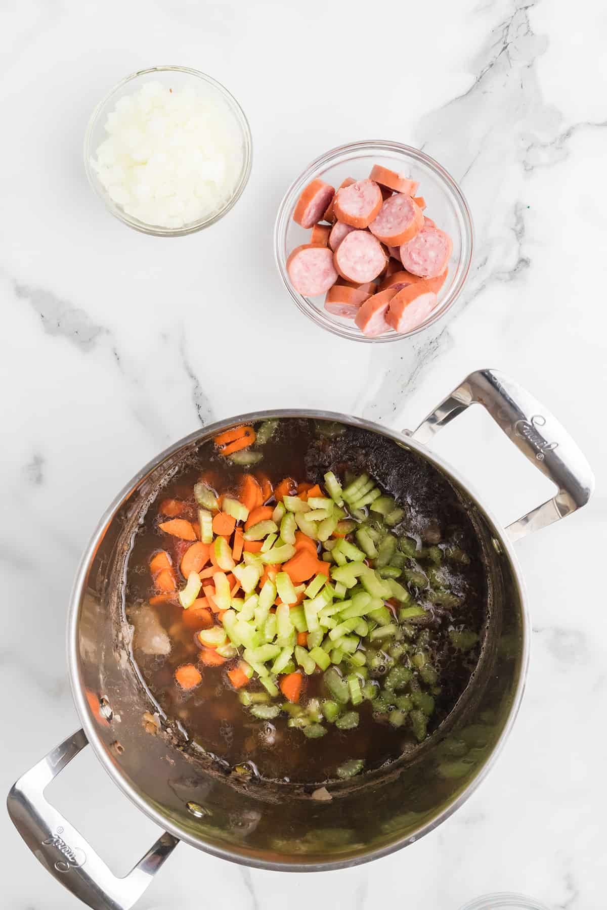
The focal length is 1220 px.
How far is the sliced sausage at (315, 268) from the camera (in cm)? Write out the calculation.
Edge pixels: (311, 244), (311, 298)
Real span ≈ 3.3 cm
Apparent span = 298 - 244 = 54 px
Depth = focal length * real span / apparent span = 1220 * 3.3 / 54 = 74.6 cm
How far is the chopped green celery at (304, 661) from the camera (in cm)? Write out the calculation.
Edge pixels: (295, 646), (313, 673)
Real span ≈ 2.1 cm
Apparent span = sqrt((313 - 295)^2 + (673 - 646)^2) = 32 px
Depth = focal length * real span / apparent span = 1220 * 2.1 / 32 = 80.1 cm
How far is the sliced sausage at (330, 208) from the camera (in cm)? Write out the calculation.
Edge pixels: (349, 176), (327, 223)
Real span ≈ 3.2 cm
Apparent span = sqrt((349 - 327)^2 + (223 - 176)^2) = 52 px
Depth = focal length * real span / apparent span = 1220 * 3.2 / 52 = 75.1 cm
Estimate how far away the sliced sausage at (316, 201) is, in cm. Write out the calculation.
Edge pixels: (324, 181), (301, 227)
Real span ≈ 3.1 cm
Apparent span = sqrt((324 - 301)^2 + (227 - 181)^2) = 51 px
Depth = focal length * real span / apparent span = 1220 * 3.1 / 51 = 74.2 cm
